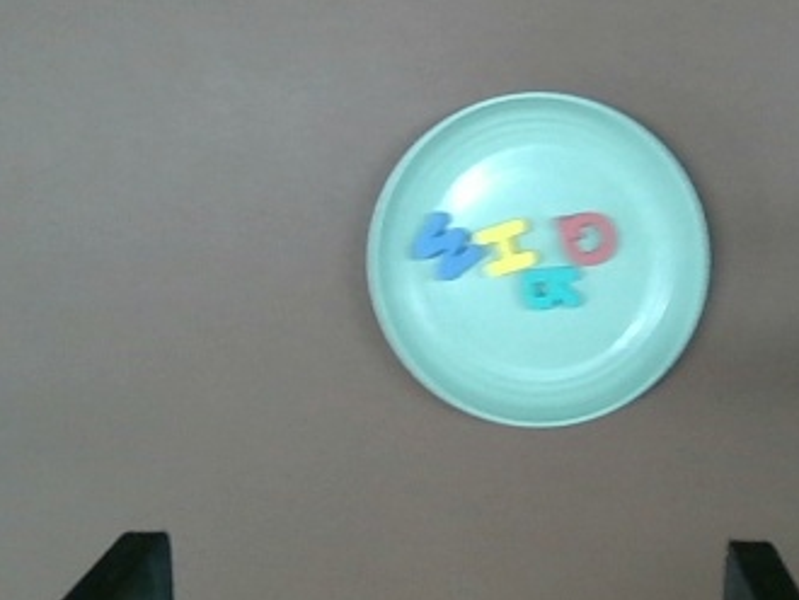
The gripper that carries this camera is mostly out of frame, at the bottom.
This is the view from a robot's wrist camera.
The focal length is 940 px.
- Are you pointing at the plate at pixel (536, 245) closely enough that the miss is under 1 centimeter?
A) No
B) Yes
- A
- How far must I push the gripper forward so the fingertips line up with the plate at pixel (536, 245)?
A) 15.6 centimeters
B) 25.5 centimeters
C) 41.5 centimeters
- C
